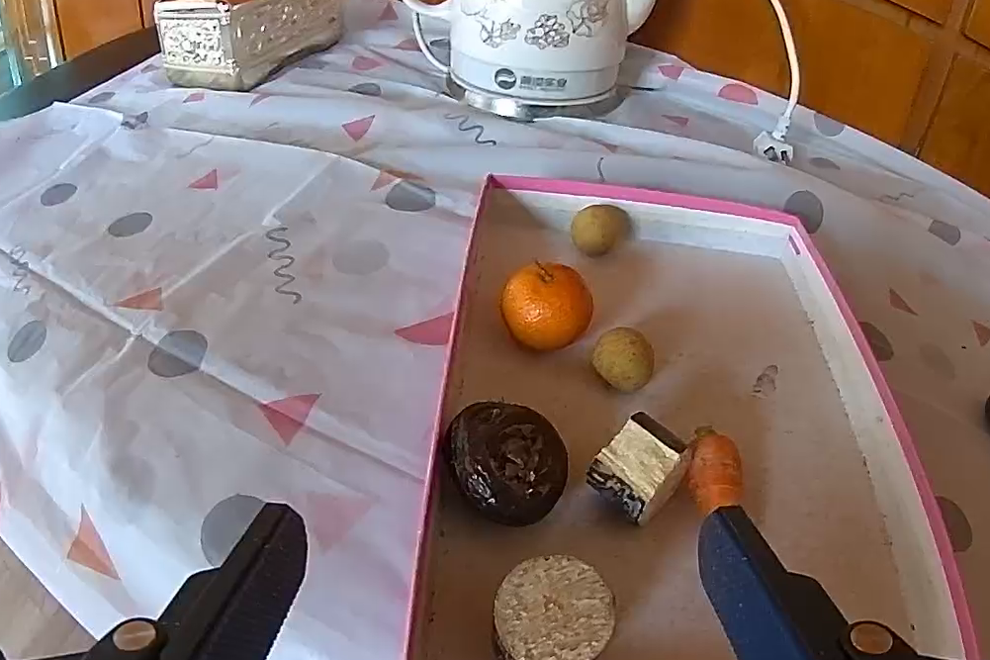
Between the orange tangerine and the small carrot, the more distant from the lens is the orange tangerine.
The orange tangerine has a width of 4.0 cm.
From the orange tangerine at [546, 305] to the shallow pink-rimmed cardboard tray at [882, 389] it is 15.7 cm.
In this image, the depth of the shallow pink-rimmed cardboard tray is roughly 23.2 cm.
